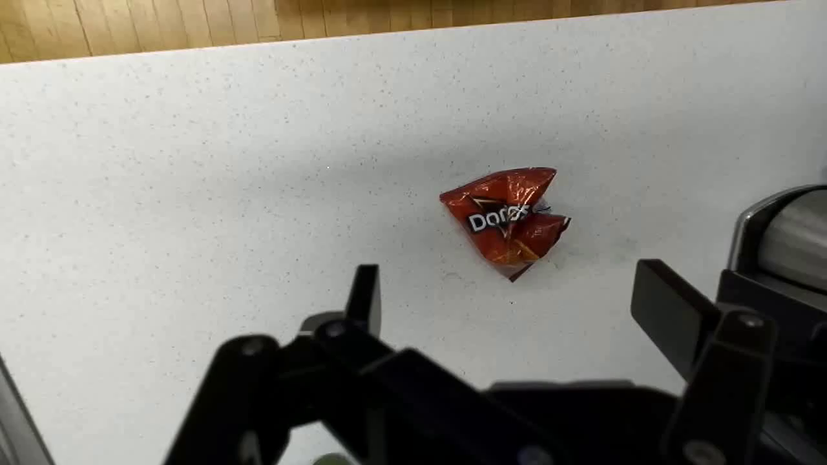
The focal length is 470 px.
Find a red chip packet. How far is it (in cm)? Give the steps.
Pixel: (498, 207)
Edge pixels: (472, 241), (552, 180)
Size in the image = sqrt((552 - 472)^2 + (241 - 180)^2) = 101 px
True size: about 11.7 cm
Distance = focal length * true size / size in the image = 470 * 11.7 / 101 = 54.4 cm
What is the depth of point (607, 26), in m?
0.515
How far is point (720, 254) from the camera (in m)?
0.657
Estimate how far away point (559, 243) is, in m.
0.603
